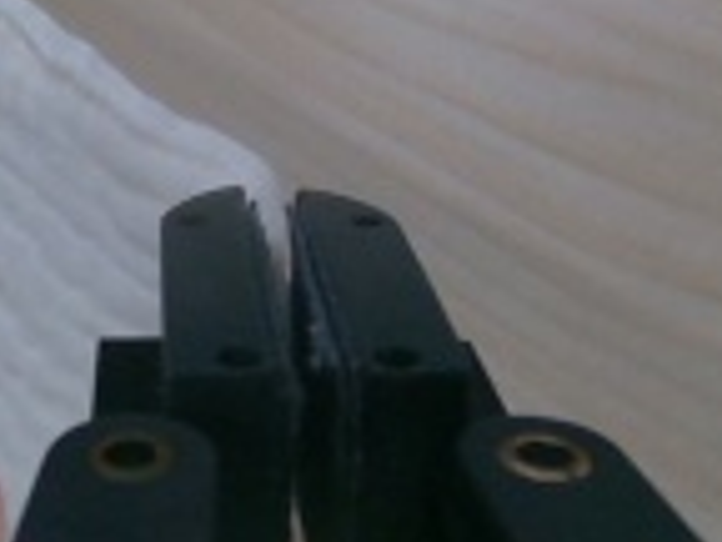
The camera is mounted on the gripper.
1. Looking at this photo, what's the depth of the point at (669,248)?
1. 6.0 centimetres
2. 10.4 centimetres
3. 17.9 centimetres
3.
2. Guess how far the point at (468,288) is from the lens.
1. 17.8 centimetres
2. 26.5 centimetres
1.
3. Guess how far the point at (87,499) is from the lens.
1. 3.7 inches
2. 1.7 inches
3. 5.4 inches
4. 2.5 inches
4.
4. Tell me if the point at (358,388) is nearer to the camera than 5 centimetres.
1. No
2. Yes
1.
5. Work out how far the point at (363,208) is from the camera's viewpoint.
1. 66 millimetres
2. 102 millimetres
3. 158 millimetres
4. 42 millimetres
2.
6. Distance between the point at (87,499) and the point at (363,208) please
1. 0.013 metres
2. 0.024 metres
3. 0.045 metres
3.
